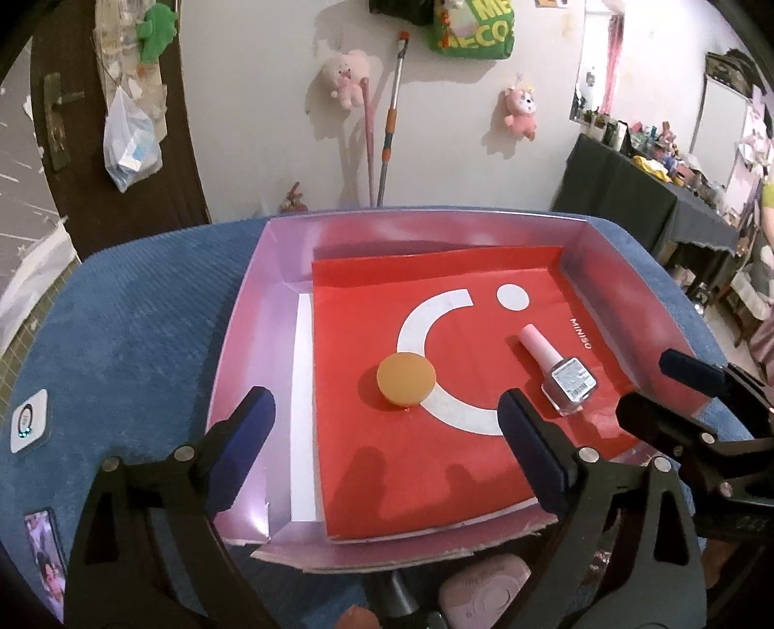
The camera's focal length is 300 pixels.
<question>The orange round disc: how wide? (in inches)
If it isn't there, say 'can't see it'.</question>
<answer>Approximately 1.5 inches.</answer>
